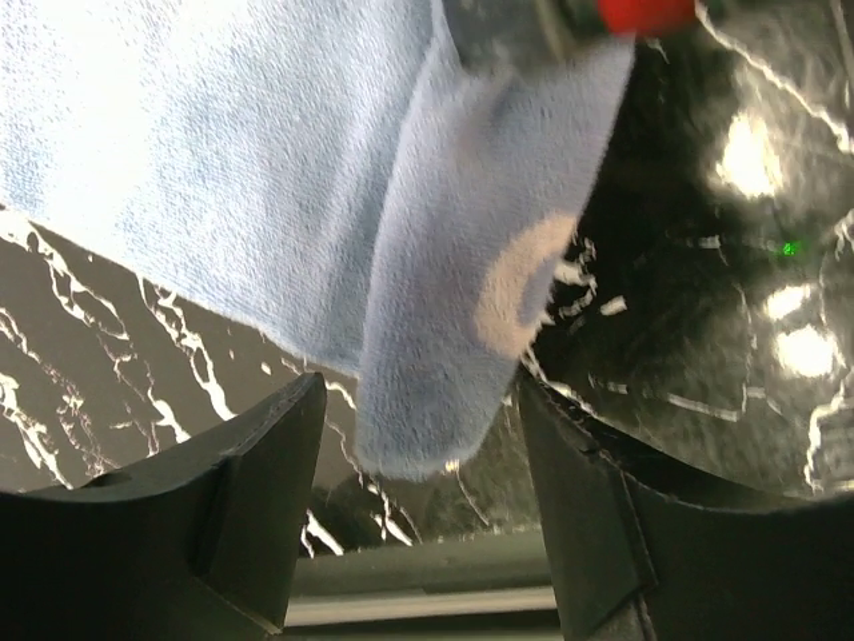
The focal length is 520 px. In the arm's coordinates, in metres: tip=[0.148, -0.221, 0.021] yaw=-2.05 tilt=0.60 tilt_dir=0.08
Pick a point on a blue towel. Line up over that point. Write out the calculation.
Blue towel: pixel (298, 163)
Where the gripper would land: (422, 392)
Error right in the image ≈ -0.031 m
Error up in the image ≈ 0.063 m
Image right, in the arm's axes = (cos(yaw), sin(yaw)) = (cos(-2.05), sin(-2.05)) = (-0.461, -0.887)
Image up, in the arm's axes = (-sin(yaw), cos(yaw)) = (0.887, -0.461)
Move = error right × image right + error up × image up = -0.031 × (-0.461, -0.887) + 0.063 × (0.887, -0.461) = (0.070, -0.002) m
Goal = tip + move = (0.148, -0.221) + (0.070, -0.002) = (0.218, -0.223) m
Distance to move = √(0.070² + (-0.002)²) = 0.070 m
Lined up already (within 0.02 m)? 0.070 ≥ 0.02, so no
